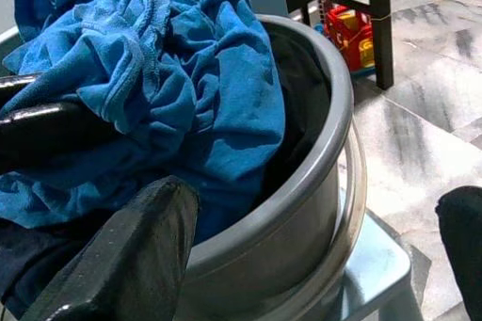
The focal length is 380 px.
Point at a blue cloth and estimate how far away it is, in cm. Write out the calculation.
Pixel: (163, 50)
Edge pixels: (22, 91), (283, 111)
Span in pixels = √((283 - 22)² + (111 - 91)²) = 262 px
Physical span ≈ 16.1 cm
Depth = focal length × physical span / span in pixels = 380 × 16.1 / 262 = 23.4 cm
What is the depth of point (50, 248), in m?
0.241
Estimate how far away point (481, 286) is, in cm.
8.3
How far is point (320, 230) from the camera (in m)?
0.317
